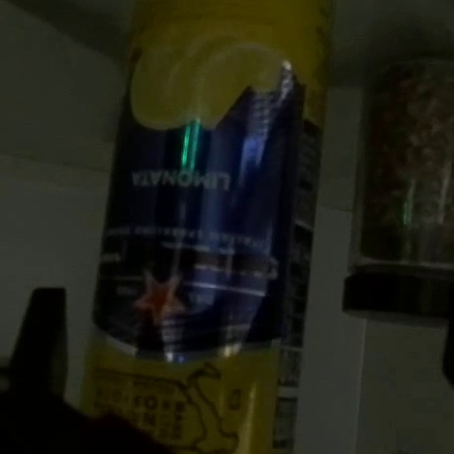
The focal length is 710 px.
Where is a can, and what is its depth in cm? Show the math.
Position in the image: (205, 196)
Endpoints: (108, 193), (313, 219)
Span in the image = sqrt((313 - 108)^2 + (219 - 193)^2) = 207 px
True span ≈ 5.4 cm
Depth = focal length * true span / span in the image = 710 * 5.4 / 207 = 18.5 cm
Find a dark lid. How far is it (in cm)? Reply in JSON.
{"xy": [409, 292], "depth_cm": 22.7}
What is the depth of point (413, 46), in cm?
23.0
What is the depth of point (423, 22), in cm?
21.4
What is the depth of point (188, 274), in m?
0.168
